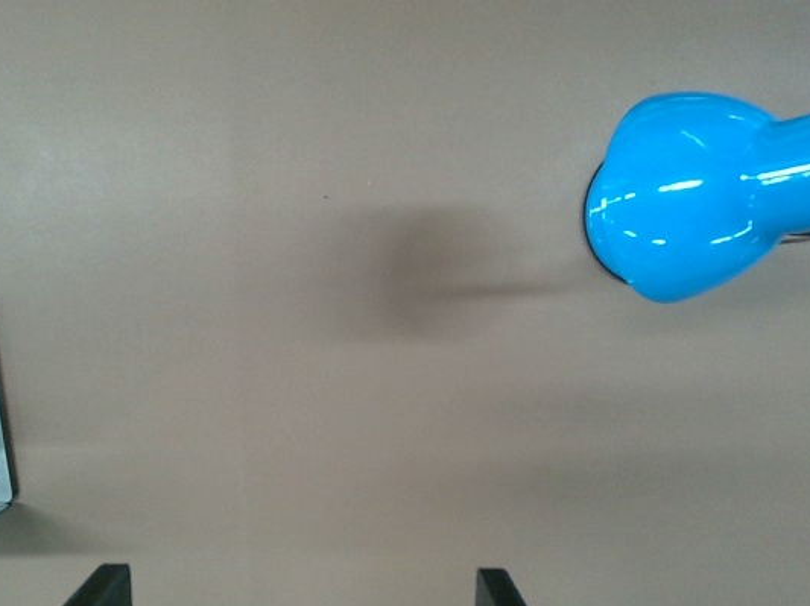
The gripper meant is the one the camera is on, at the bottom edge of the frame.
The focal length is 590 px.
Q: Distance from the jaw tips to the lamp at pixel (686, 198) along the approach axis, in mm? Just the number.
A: 166
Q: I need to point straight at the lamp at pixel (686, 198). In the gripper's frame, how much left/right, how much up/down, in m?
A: 0.196 right, 0.133 up
